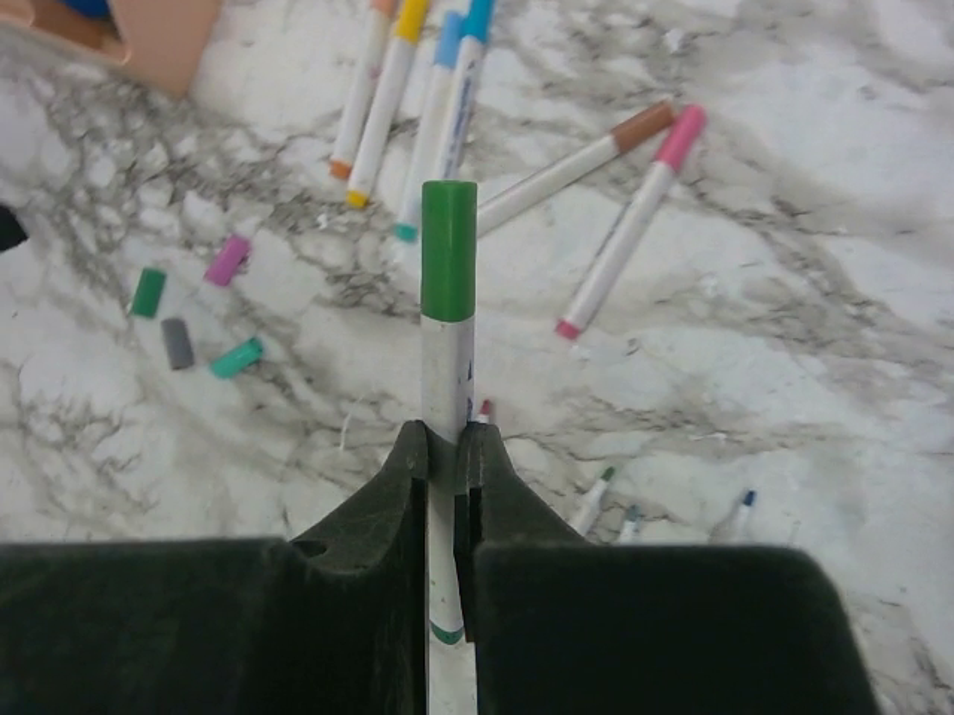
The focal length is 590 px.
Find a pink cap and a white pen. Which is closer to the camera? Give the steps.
Pink cap: at (690, 122), depth ≈ 26.9 cm
White pen: at (398, 58), depth ≈ 31.4 cm
Depths: 26.9 < 31.4
Closer to the camera: pink cap
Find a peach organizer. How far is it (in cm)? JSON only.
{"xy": [154, 37], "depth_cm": 33.1}
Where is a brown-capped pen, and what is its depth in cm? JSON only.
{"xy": [631, 133], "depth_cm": 27.9}
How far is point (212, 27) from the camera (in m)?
0.361
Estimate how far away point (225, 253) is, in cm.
34.1
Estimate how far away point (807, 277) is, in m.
0.261
